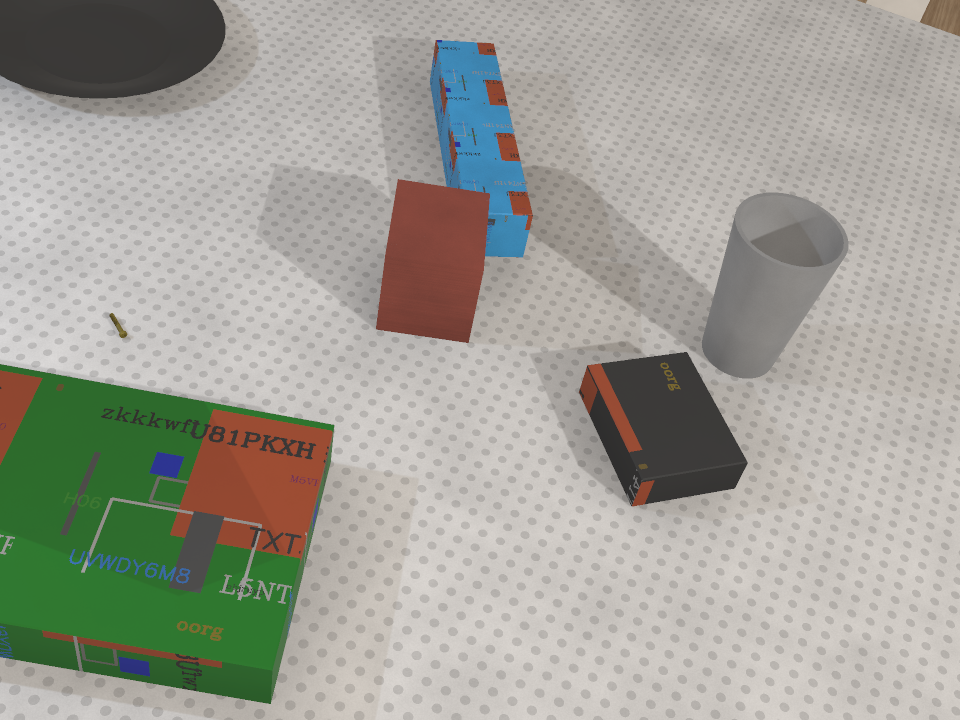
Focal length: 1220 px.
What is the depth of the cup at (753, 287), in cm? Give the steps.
True span: about 12.0 cm
Opposite edges: (707, 358), (810, 202)
Span in pixels = sqrt((810 - 707)^2 + (358 - 202)^2) = 187 px
Depth = focal length * true span / span in pixels = 1220 * 12.0 / 187 = 78.3 cm
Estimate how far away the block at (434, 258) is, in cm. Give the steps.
True span: about 9.8 cm
Opposite edges: (423, 336), (445, 186)
Span in pixels = sqrt((445 - 423)^2 + (336 - 186)^2) = 152 px
Depth = focal length * true span / span in pixels = 1220 * 9.8 / 152 = 78.7 cm
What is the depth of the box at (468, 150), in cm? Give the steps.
True span: about 5.5 cm
Opposite edges: (442, 157), (515, 140)
Span in pixels = sqrt((515 - 442)^2 + (157 - 140)^2) = 75 px
Depth = focal length * true span / span in pixels = 1220 * 5.5 / 75 = 89.5 cm
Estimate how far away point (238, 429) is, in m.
0.663
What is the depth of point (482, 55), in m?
0.937
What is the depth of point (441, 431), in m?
0.730
